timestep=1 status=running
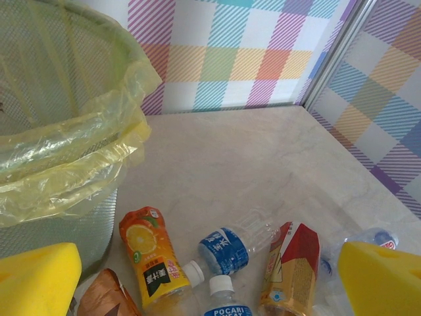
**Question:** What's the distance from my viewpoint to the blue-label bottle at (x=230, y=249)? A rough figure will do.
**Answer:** 36 cm

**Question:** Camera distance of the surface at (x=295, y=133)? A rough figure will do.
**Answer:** 72 cm

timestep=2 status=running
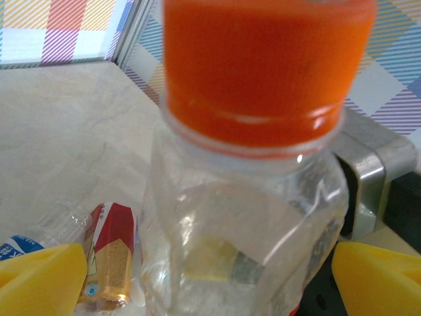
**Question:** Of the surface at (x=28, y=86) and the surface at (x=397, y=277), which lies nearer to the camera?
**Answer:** the surface at (x=397, y=277)

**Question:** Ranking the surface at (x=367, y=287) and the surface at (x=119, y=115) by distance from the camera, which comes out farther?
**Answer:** the surface at (x=119, y=115)

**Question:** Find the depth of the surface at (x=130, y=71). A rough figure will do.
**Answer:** 84 cm

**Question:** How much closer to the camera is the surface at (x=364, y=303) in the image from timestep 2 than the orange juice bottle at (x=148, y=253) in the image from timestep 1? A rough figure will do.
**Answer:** 25 cm

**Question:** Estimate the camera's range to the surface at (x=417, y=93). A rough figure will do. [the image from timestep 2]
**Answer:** 49 cm

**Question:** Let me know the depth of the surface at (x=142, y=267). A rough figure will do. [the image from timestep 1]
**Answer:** 32 cm

